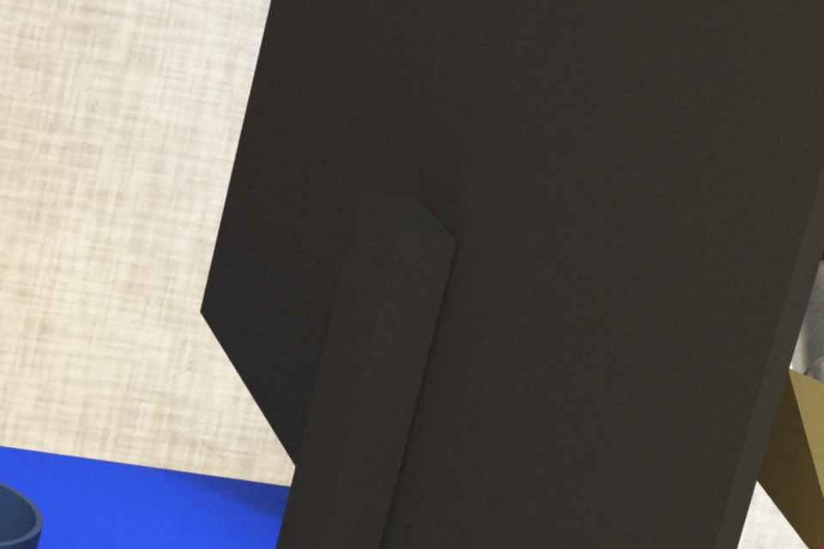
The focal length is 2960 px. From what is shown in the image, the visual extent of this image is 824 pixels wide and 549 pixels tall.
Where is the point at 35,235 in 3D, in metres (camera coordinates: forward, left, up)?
(1.885, 0.240, 0.025)

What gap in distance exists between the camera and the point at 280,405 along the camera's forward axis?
1380 mm

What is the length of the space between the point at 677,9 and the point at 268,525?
0.659 meters

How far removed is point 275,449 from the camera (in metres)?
1.969

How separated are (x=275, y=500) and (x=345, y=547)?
435mm

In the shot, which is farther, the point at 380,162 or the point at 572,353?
the point at 380,162

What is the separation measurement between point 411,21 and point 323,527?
225mm

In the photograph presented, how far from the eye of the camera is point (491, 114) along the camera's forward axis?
1172 mm

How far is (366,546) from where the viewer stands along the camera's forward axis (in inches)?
48.07

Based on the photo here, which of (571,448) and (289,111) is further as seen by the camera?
(289,111)

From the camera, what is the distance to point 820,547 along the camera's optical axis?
1069mm

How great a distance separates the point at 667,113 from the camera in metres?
1.014

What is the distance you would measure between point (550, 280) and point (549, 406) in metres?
0.048

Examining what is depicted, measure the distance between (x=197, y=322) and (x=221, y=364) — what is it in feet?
0.114

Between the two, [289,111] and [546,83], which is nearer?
[546,83]

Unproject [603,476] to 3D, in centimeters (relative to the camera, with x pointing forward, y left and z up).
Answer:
(102.4, -6.6, -7.0)

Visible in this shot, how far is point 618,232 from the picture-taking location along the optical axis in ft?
3.412

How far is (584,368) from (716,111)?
121 millimetres

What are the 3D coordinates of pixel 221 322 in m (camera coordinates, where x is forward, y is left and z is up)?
(1.490, 0.096, -0.024)

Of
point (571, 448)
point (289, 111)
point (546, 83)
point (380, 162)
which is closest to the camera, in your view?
point (571, 448)

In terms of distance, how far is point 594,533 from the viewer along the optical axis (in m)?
1.025

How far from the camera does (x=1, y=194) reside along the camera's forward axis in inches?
73.65

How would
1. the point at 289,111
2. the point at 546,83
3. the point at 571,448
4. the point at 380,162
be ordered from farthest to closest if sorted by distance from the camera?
1. the point at 289,111
2. the point at 380,162
3. the point at 546,83
4. the point at 571,448
